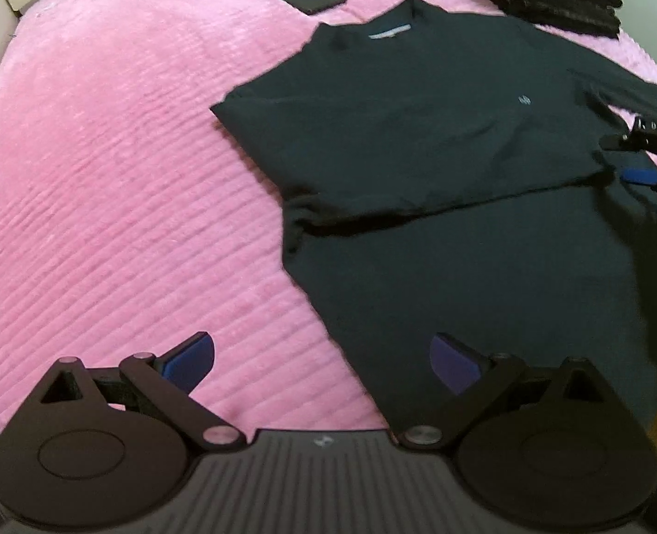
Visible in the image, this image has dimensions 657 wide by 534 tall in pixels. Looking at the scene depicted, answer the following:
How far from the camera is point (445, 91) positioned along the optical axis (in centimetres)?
34.2

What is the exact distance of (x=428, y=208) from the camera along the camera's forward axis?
11.61 inches

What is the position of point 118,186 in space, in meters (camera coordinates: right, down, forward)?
(-0.230, -0.089, 0.322)

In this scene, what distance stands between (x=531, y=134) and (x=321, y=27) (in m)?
0.296

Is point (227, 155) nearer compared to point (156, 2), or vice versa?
point (227, 155)

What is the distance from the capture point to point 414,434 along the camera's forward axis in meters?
0.066

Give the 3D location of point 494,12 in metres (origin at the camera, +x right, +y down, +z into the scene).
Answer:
(0.280, -0.435, 0.420)

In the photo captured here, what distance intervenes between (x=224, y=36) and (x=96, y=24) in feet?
1.336

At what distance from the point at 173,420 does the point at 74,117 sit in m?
0.521

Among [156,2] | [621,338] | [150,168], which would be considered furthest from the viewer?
[156,2]

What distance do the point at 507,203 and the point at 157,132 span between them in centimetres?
38.1

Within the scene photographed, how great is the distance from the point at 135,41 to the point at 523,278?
0.646 m

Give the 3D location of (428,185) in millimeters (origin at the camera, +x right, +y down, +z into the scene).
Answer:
(92, -75, 303)

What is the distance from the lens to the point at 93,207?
31.7 centimetres

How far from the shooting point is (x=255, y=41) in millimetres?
387

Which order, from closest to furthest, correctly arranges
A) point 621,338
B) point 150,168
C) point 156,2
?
1. point 621,338
2. point 150,168
3. point 156,2

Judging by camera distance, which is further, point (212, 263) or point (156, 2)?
point (156, 2)

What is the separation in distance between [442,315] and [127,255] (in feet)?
0.961

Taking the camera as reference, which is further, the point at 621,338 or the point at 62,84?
the point at 62,84

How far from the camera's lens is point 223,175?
1.041 feet

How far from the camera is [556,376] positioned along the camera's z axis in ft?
0.262

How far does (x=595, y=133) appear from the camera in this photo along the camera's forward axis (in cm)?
32.7

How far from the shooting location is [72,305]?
11.13 inches
